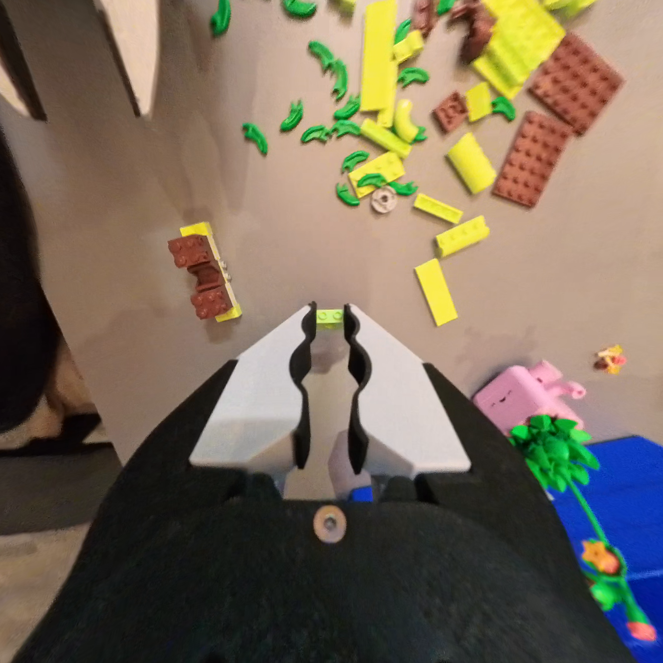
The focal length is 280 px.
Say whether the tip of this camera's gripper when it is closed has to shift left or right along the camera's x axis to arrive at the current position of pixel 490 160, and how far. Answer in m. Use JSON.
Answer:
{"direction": "right", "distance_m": 0.103}

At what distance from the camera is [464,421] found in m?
0.07

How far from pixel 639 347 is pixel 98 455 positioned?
48.1 centimetres

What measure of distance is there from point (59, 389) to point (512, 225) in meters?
0.42

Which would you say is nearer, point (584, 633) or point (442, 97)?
point (584, 633)

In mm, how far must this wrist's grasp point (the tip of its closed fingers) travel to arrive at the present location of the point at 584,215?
191

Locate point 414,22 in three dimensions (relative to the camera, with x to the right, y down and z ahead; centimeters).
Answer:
(4.6, -17.1, 15.5)

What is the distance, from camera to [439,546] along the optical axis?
1.85 inches

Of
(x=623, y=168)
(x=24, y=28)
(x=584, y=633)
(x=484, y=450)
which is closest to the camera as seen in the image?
(x=584, y=633)

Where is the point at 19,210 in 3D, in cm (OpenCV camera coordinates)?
(-20.0, -7.7, 17.8)

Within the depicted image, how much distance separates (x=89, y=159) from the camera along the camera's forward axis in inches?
6.76

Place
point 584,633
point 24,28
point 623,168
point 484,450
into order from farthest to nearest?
point 623,168 → point 24,28 → point 484,450 → point 584,633

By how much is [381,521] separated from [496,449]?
0.04 m

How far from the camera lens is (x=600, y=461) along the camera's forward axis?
0.23 metres

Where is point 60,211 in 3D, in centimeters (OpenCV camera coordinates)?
(-17.5, -7.8, 18.0)

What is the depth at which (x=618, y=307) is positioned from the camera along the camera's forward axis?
21.4 centimetres

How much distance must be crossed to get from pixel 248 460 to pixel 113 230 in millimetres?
199

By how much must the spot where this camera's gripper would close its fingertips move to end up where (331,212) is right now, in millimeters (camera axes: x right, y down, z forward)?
(0, -65, 34)

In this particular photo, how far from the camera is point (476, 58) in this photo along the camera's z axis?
0.528 ft

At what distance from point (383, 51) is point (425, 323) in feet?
0.55

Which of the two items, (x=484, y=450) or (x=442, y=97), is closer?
(x=484, y=450)

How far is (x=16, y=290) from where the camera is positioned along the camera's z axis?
0.19m

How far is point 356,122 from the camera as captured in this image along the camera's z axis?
0.562 feet

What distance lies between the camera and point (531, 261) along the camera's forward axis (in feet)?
0.66

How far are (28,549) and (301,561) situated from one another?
1896 millimetres

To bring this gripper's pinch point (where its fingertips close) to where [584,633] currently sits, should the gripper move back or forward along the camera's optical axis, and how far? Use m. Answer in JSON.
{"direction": "back", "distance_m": 0.112}

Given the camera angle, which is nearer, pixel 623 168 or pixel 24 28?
pixel 24 28
